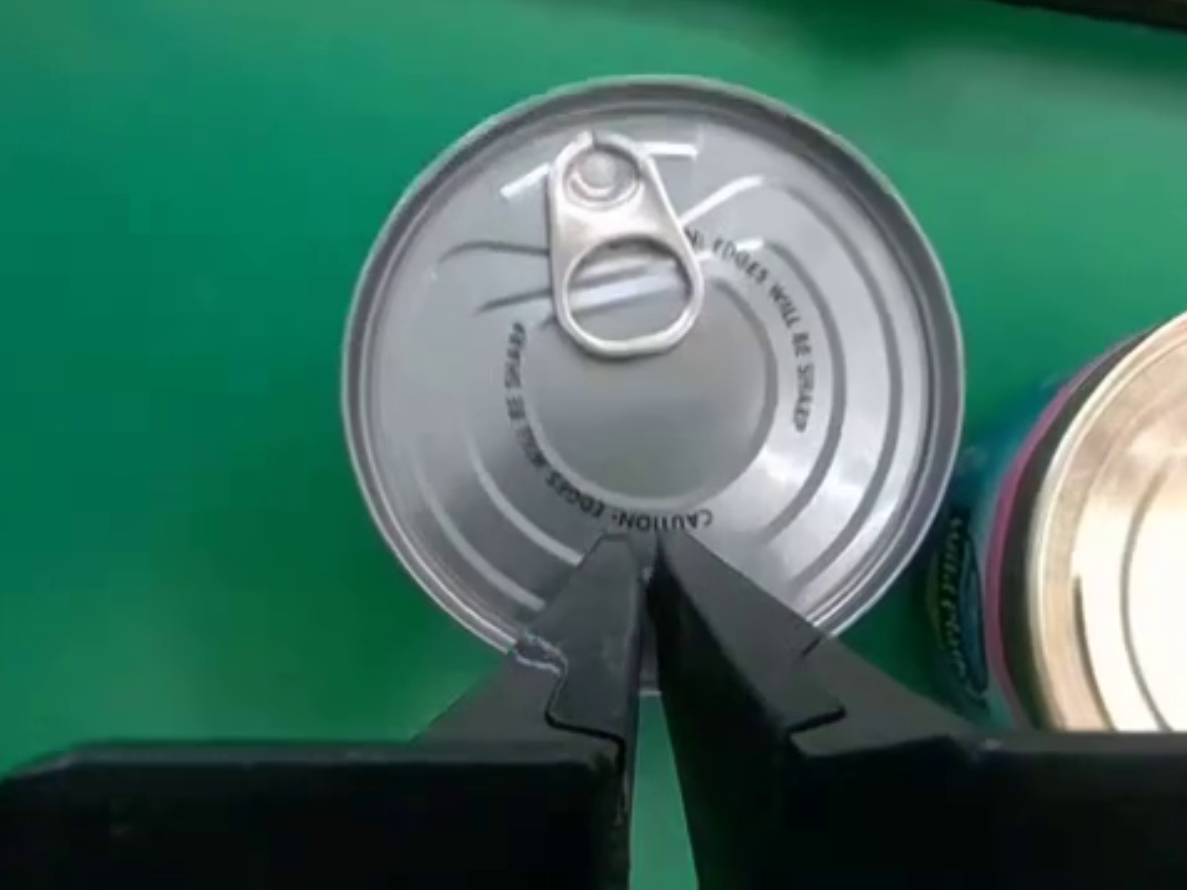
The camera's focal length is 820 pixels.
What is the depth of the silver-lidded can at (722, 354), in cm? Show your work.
Real size: about 8.7 cm
Endpoints: (345, 371), (959, 344)
Size in pixels = sqrt((959 - 345)^2 + (371 - 344)^2) = 615 px
Distance from the camera = focal length * real size / size in pixels = 820 * 8.7 / 615 = 11.6 cm
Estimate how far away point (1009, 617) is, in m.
0.104
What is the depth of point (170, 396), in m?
0.148
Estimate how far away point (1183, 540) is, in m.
0.101
